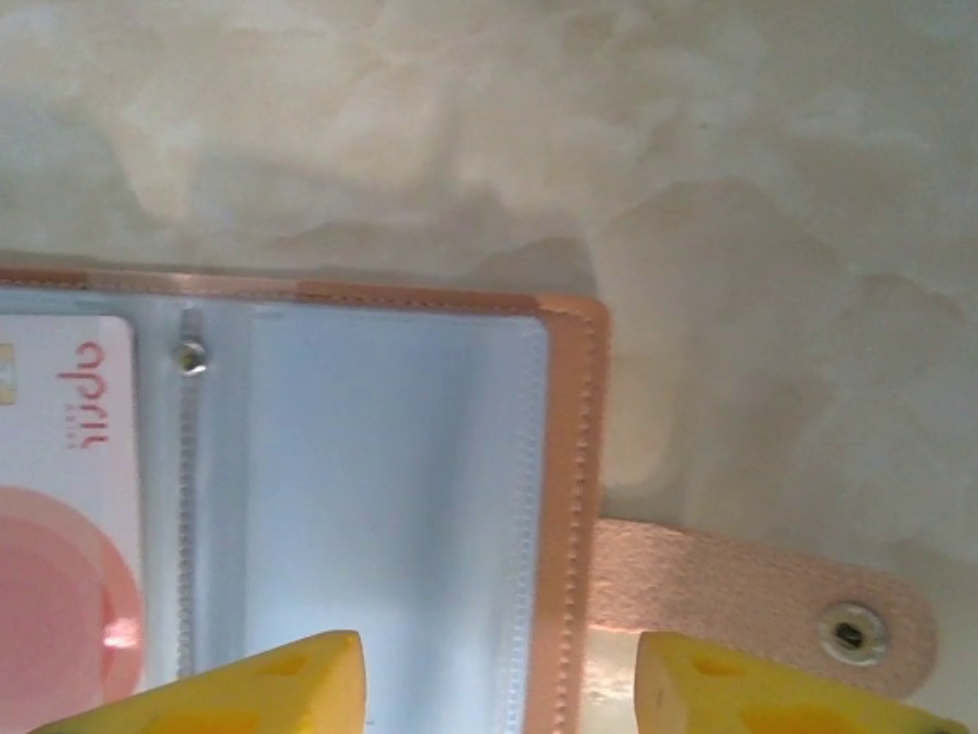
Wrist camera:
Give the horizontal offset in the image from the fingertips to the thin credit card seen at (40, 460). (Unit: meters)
0.087 meters to the left
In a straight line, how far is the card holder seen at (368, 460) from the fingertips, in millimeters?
50 millimeters
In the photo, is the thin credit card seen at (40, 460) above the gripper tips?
yes
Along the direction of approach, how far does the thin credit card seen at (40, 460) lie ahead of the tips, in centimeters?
4.3 centimeters
